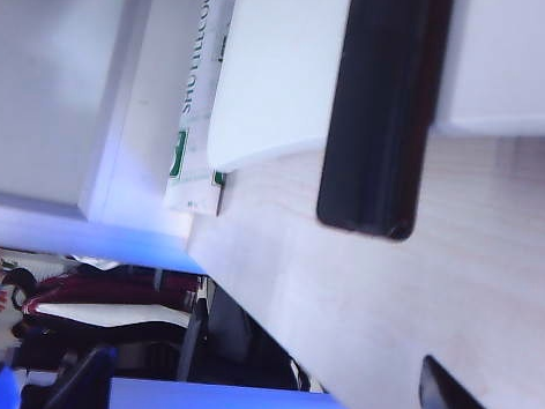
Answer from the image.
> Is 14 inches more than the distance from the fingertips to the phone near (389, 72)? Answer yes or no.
yes
